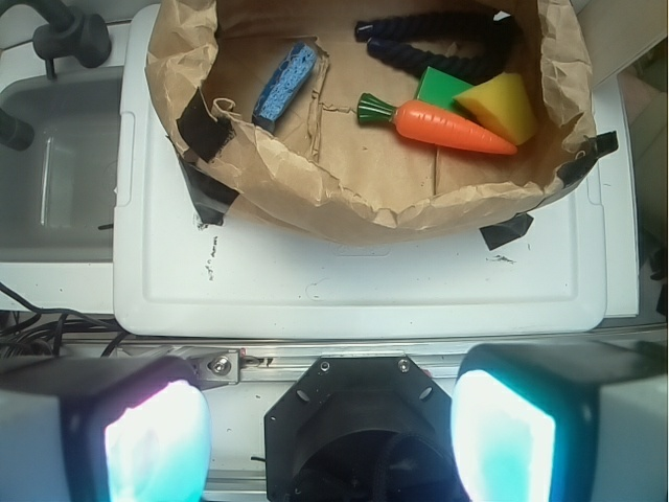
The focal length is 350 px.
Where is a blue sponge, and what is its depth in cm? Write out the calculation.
Location: (285, 83)
Edge pixels: (271, 75), (297, 92)
Span in the image = √((297 - 271)² + (92 - 75)²) = 31 px
True span ≈ 2.4 cm
Distance = focal length · true span / span in the image = 350 · 2.4 / 31 = 27.1 cm
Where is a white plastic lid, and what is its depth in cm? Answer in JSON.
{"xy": [366, 283], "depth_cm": 28.3}
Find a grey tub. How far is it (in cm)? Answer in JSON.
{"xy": [52, 168], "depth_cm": 31.0}
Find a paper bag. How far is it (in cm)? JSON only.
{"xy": [314, 188], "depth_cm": 16.0}
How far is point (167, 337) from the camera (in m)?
0.288
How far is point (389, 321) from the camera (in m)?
0.280
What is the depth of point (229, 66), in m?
0.292
